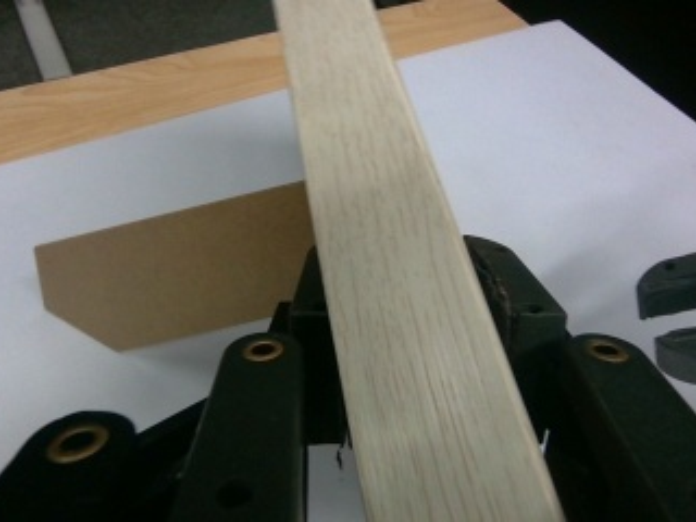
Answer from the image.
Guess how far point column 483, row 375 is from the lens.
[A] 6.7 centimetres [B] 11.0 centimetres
A
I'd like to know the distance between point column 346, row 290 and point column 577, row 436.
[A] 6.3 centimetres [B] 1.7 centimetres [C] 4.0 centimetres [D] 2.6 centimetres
C
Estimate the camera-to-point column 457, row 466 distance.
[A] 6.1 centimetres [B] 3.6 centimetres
A
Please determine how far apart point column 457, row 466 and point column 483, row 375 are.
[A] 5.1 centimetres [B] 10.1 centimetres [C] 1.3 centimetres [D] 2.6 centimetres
C
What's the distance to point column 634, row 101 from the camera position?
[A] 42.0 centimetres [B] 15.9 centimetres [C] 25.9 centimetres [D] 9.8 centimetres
A
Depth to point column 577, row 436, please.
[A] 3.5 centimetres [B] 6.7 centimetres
B
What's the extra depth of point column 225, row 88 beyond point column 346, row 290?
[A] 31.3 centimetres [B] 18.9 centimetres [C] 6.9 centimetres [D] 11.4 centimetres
A
